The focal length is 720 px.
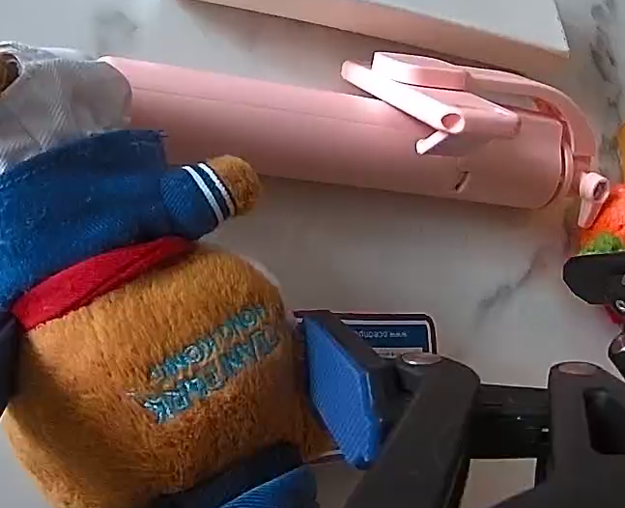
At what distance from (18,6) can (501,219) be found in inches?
7.13

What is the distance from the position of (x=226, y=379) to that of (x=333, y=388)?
2.0 cm

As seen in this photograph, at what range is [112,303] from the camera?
0.432 feet

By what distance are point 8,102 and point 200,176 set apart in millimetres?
42

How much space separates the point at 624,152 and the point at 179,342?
0.24m

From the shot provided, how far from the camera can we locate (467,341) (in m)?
0.23

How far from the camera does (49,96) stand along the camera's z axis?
5.13 inches

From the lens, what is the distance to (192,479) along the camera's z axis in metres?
0.13

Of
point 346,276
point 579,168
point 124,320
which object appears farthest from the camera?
point 579,168

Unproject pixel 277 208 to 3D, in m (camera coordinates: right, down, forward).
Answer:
(-0.010, -0.014, 0.218)

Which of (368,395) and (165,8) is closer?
(368,395)

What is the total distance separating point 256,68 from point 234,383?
13.0cm

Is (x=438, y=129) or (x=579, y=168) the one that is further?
(x=579, y=168)

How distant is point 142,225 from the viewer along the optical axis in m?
0.14

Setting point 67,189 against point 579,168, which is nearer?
point 67,189

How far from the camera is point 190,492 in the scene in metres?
0.13

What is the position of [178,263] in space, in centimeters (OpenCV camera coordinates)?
(-2.6, 0.2, 14.0)

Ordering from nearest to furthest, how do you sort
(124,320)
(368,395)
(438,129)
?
(368,395) → (124,320) → (438,129)

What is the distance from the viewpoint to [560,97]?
23.4 centimetres

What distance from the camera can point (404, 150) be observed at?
20.7 centimetres

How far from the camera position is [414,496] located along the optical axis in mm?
73

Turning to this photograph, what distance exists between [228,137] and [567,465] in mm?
133

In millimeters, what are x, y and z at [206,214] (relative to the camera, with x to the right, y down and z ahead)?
(-21, -8, 144)
